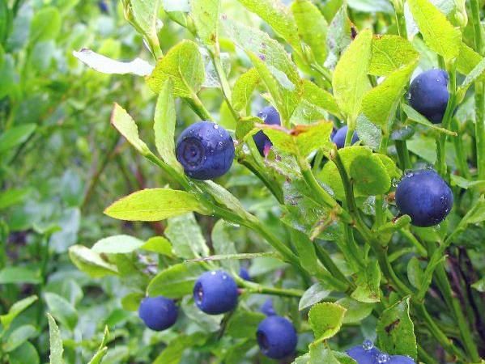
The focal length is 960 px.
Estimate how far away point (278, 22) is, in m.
0.138
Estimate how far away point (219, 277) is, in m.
0.165
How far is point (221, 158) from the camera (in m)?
0.132
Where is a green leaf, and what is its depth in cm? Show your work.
Position in the image: (270, 66)
Endpoints: (227, 19), (296, 106)
Size in the image = √((296 - 227)² + (106 - 19)²) = 111 px
True size ≈ 1.5 cm
Depth = focal length × true size / size in the image = 960 × 1.5 / 111 = 13.0 cm
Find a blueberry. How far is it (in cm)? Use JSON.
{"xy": [205, 150], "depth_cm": 12.9}
